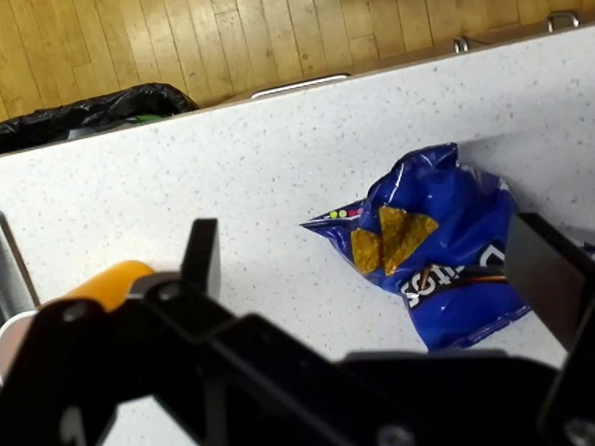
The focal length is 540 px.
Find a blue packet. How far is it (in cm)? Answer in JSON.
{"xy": [419, 236], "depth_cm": 34.5}
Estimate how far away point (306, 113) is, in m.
0.389
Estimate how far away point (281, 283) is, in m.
0.426
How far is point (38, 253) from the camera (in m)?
0.475
